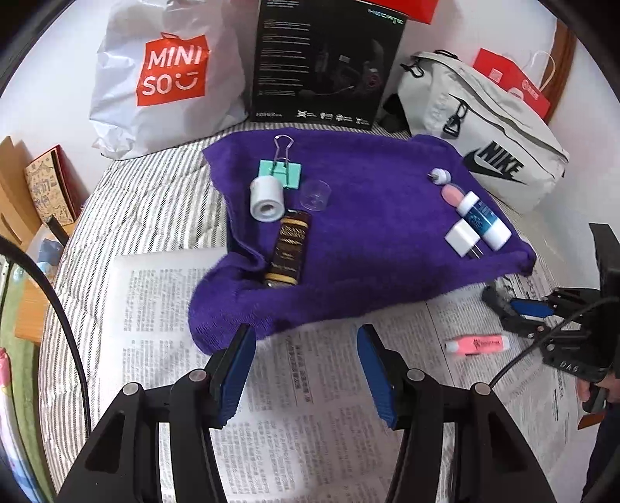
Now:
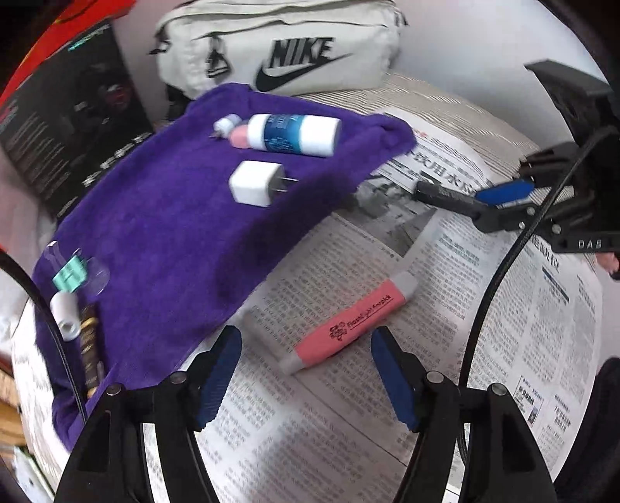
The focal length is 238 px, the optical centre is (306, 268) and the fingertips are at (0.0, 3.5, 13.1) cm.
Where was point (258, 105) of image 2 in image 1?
[463, 178]
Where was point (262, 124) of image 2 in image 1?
[474, 201]
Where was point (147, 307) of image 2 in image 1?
[367, 255]
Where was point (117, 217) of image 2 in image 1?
[342, 170]
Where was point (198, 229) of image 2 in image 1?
[415, 235]
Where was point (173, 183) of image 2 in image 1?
[395, 186]
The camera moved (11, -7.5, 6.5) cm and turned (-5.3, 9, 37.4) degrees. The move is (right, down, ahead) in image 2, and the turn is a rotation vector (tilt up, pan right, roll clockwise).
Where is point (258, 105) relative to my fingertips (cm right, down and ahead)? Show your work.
In image 1: (463, 178)
Lens distortion: too large to triangulate
Depth ≈ 22.1 cm
Right of the camera ≈ -5.4 cm
Down from the camera ≈ -18.6 cm
From the fingertips = (right, down, depth) - fingertips = (-5.4, -18.6, 22.1) - (0.0, 3.5, 13.1) = (-5.4, -22.1, 9.0) cm
Would closing now pinch that exact spot? no
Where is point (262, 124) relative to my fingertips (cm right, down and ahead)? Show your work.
In image 1: (474, 201)
Lens distortion: too large to triangulate
Depth ≈ 17.2 cm
Right of the camera ≈ -3.7 cm
Down from the camera ≈ -12.2 cm
From the fingertips = (right, down, depth) - fingertips = (-3.7, -12.2, 17.2) - (0.0, 3.5, 13.1) = (-3.7, -15.7, 4.1) cm
Would closing now pinch that exact spot? no
